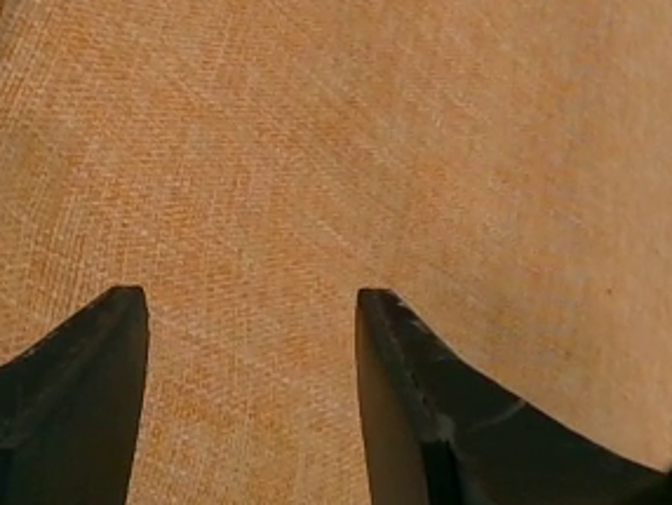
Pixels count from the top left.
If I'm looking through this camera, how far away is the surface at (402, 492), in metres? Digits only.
0.100
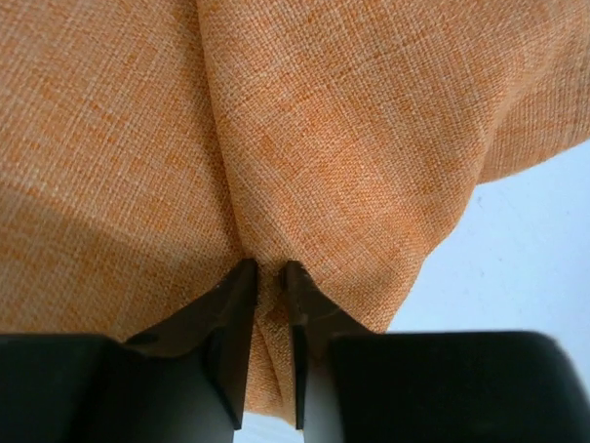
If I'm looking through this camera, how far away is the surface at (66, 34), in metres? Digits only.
0.117
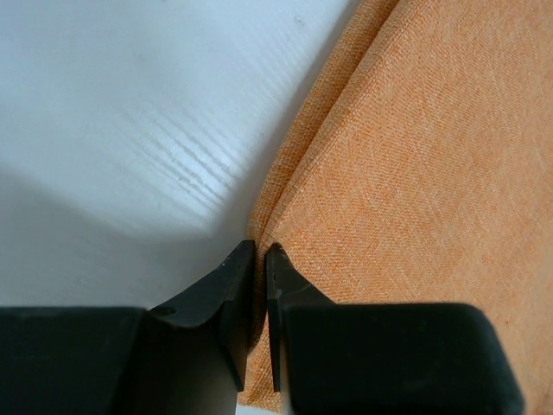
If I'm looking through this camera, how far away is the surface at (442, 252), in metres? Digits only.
0.218
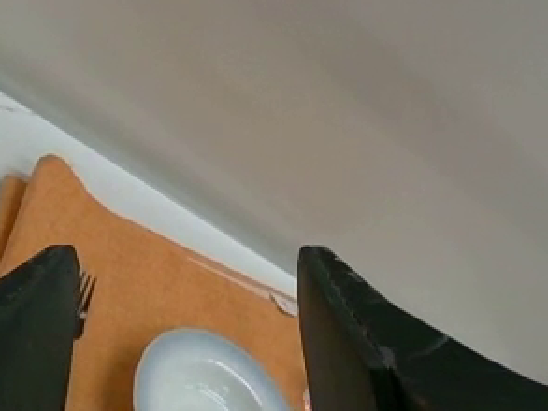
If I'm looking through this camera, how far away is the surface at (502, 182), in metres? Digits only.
0.847
